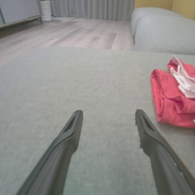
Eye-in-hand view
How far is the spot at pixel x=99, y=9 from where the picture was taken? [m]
3.215 m from the camera.

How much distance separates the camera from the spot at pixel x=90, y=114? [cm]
That's 17.7 cm.

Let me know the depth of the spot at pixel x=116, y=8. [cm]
Looks like 311.9 cm.

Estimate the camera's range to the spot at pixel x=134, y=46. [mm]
I'd say 1635 mm.

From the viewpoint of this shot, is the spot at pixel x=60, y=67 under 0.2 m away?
no

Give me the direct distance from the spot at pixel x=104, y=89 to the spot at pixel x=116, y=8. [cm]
359.3 cm or so.

